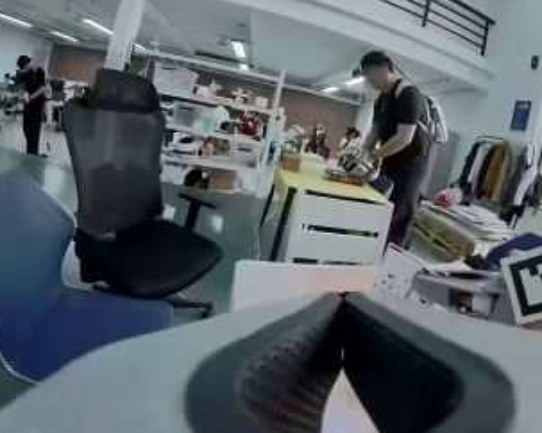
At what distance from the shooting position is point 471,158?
10.028ft

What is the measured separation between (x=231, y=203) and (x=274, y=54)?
3.53 meters

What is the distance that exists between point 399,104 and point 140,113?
1499mm

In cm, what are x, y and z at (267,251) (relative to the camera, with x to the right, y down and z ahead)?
(-3.5, 30.2, 240.4)

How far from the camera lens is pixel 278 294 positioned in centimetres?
55.6

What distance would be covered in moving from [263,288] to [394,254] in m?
0.30

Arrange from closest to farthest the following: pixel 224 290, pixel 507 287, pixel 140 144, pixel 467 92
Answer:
pixel 507 287
pixel 140 144
pixel 224 290
pixel 467 92

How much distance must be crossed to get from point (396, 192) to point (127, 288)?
1593 mm

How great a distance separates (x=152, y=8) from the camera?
3490 millimetres

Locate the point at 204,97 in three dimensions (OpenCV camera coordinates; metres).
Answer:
(-0.819, -1.347, 3.003)

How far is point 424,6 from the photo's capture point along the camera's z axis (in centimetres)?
274.5

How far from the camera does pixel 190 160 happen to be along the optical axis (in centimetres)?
330.7

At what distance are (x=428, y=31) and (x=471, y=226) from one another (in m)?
2.71

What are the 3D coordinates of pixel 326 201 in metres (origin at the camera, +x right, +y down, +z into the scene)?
(0.186, -0.049, 0.908)

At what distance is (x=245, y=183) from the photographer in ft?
13.57

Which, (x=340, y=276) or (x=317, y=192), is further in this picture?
(x=317, y=192)

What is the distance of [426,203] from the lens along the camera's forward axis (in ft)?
10.38

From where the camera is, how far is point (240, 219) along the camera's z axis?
3.03 m

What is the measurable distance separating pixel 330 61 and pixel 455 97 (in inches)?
100.96

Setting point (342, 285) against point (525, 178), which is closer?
point (342, 285)

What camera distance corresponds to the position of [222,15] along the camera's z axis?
3.45 m

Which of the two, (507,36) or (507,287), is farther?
(507,36)

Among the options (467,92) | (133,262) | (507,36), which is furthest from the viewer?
(467,92)
